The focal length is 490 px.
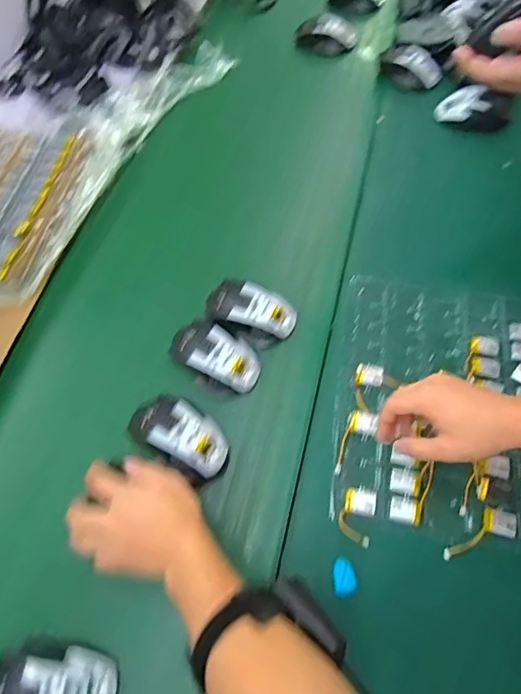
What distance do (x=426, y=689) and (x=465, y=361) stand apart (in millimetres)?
334

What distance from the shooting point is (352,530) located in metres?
0.53

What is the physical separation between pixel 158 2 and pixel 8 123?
40.4 cm

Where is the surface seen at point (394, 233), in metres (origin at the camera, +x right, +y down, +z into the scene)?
(0.209, -0.177, 0.744)

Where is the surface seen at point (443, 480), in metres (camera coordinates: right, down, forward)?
(0.203, 0.146, 0.550)

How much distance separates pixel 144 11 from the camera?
95.2 centimetres

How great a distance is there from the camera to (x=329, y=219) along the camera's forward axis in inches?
30.16

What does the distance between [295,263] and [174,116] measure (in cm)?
32.8

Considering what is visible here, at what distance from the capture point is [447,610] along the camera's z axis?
0.50 meters

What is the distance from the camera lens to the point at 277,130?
835 millimetres

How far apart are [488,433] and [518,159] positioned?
1.713 ft

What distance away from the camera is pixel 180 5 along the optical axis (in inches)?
37.26

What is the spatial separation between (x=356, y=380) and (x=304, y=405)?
7.7cm

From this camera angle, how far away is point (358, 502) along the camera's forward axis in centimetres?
54.0

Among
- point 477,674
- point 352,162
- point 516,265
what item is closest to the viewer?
point 477,674

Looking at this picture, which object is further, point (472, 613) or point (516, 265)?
point (516, 265)

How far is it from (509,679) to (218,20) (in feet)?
3.68

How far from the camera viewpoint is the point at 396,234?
74.3 centimetres

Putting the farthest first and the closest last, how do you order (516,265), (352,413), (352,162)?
1. (352,162)
2. (516,265)
3. (352,413)

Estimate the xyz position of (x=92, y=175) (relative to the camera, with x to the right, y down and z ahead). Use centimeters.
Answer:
(-26.0, -26.7, 76.0)

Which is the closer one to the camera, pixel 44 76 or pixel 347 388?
pixel 347 388

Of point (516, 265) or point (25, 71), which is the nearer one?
point (516, 265)

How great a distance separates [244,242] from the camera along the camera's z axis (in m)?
0.84
